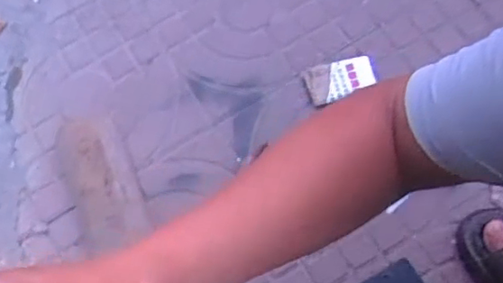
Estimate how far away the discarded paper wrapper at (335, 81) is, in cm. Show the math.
Edges: (306, 92), (372, 65)
Actual size ≈ 11.0 cm
Apparent size = √((372 - 306)² + (92 - 65)²) = 71 px
Focal length ≈ 570 px
Depth = focal length · actual size / apparent size = 570 · 11.0 / 71 = 88.3 cm
